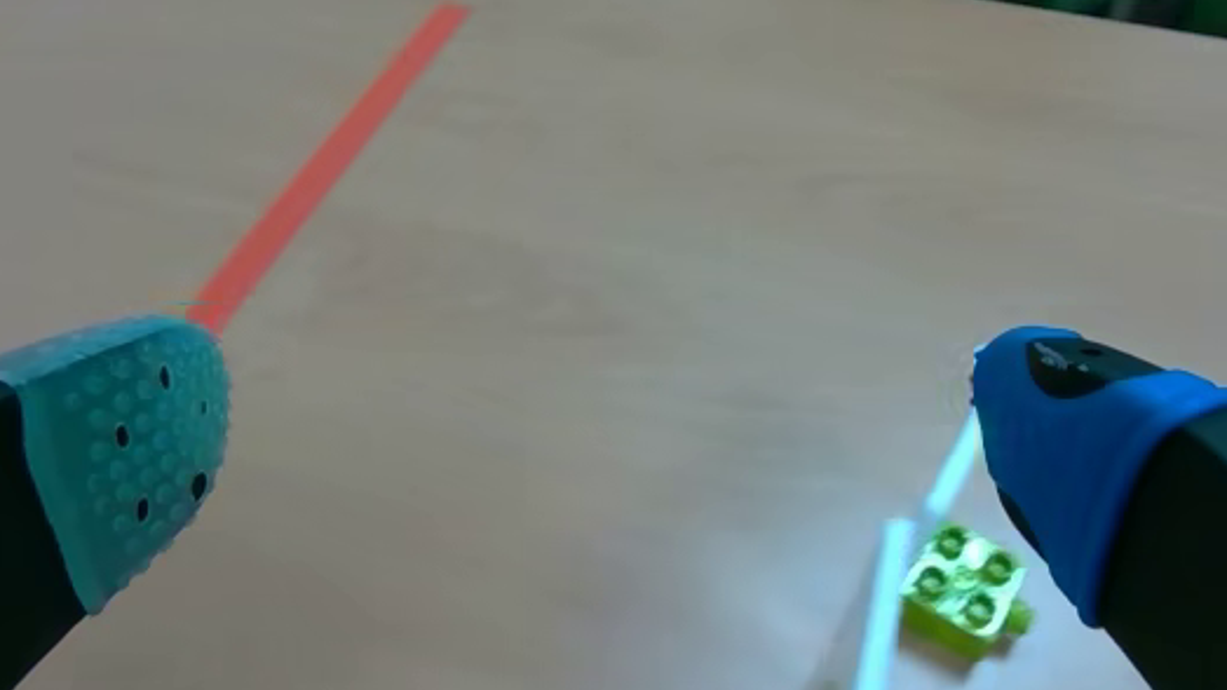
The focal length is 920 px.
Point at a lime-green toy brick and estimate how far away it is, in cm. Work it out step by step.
Position in the image: (963, 601)
Edge pixels: (946, 645), (996, 545)
Size in pixels = √((996 − 946)² + (645 − 545)²) = 112 px
Real size ≈ 3.7 cm
Distance from the camera = focal length × real size ÷ size in pixels = 920 × 3.7 ÷ 112 = 30.4 cm
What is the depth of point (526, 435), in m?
0.347
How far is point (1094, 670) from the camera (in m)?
0.292
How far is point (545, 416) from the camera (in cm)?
35.3
